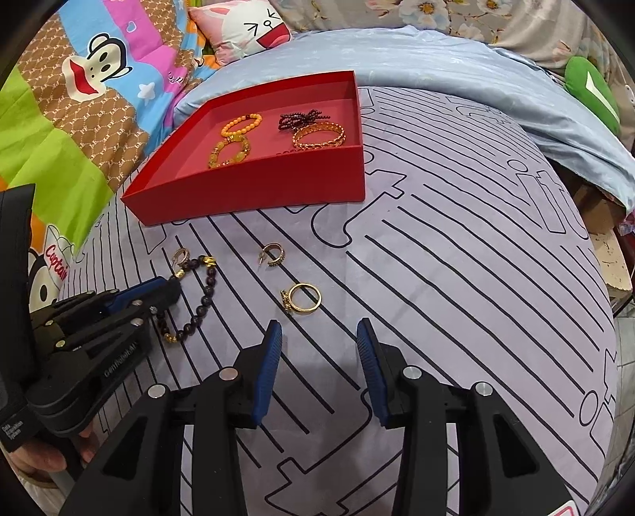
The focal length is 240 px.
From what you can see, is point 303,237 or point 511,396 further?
point 303,237

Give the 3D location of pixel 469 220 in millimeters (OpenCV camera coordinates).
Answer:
(114, -35, 159)

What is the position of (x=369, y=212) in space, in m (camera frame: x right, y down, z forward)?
(0.038, -0.041, 0.179)

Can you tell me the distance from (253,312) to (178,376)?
0.073m

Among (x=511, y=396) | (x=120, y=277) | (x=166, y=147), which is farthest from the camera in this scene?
(x=166, y=147)

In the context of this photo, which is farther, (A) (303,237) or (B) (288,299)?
(A) (303,237)

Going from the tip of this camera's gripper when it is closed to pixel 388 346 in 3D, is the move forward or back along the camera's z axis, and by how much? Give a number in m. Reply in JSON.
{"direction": "back", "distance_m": 0.037}

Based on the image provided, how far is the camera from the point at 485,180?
17.8 cm

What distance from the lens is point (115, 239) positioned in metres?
0.238

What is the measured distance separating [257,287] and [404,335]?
100mm

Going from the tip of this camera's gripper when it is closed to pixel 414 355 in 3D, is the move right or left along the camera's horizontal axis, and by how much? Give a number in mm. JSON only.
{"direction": "right", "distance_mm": 51}

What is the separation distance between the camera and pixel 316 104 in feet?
1.015

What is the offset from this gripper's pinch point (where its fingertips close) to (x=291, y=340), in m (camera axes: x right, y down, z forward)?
(-0.017, 0.007, 0.012)

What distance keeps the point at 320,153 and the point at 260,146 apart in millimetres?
154

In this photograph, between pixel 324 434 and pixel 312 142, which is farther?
pixel 312 142

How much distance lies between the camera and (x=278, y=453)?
10.6cm

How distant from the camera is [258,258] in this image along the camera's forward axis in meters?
0.177

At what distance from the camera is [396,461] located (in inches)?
3.68

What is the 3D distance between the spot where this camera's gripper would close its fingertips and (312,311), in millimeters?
22

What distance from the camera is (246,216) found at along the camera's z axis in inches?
7.95

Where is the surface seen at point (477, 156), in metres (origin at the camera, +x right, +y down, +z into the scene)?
(0.165, -0.115, 0.198)

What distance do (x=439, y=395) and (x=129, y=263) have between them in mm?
285

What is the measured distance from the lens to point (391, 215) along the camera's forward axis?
17.4 cm

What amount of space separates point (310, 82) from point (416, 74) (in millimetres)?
188

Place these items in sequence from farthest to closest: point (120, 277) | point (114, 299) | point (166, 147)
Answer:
1. point (166, 147)
2. point (120, 277)
3. point (114, 299)

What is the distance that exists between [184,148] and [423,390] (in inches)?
14.64

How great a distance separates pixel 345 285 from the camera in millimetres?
153
